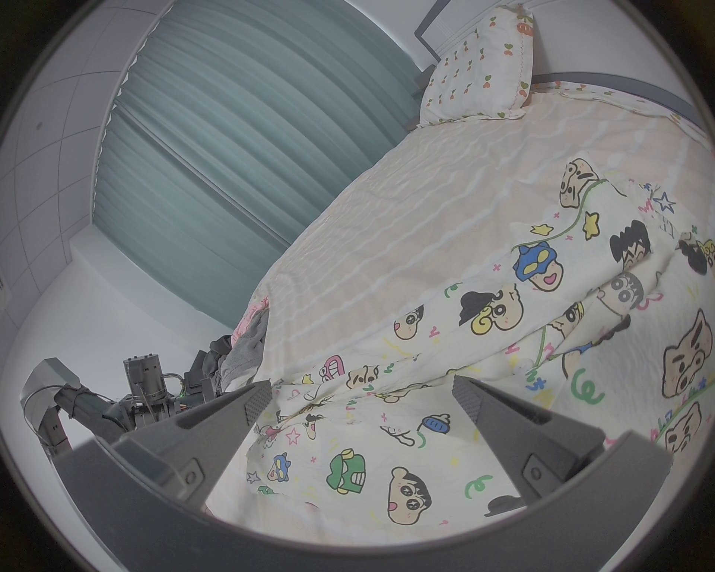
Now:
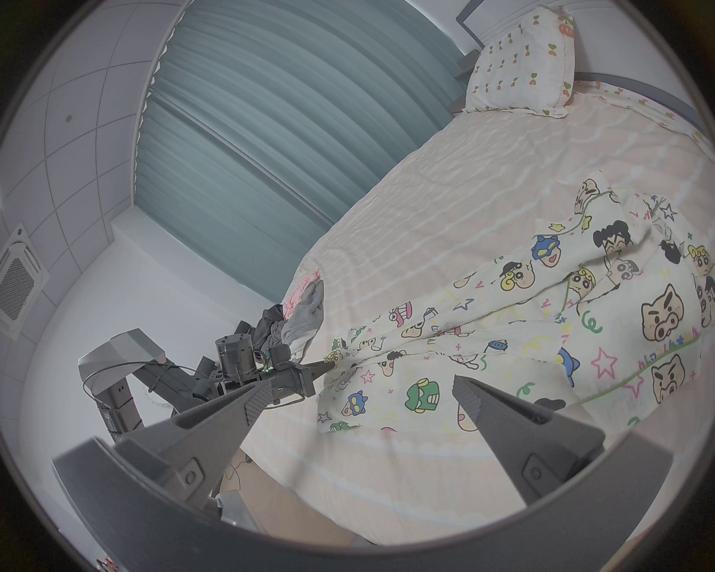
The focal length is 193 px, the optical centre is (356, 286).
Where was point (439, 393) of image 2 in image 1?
[366, 471]
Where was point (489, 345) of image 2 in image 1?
[425, 422]
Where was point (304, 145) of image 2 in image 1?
[259, 164]
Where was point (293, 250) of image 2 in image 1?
[250, 274]
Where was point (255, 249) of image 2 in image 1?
[211, 273]
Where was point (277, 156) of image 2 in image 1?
[233, 176]
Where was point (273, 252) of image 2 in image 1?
[229, 277]
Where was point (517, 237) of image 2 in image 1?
[469, 254]
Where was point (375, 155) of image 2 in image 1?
[331, 174]
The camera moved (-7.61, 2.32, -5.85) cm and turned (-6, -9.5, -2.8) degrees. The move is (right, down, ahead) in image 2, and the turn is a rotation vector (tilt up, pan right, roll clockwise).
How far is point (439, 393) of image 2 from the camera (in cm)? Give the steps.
In image 1: (366, 471)
Lens distortion: too large to triangulate
Depth ≈ 20.3 cm
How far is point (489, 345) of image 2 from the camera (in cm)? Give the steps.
In image 1: (425, 422)
Lens distortion: too large to triangulate
Depth ≈ 16.9 cm
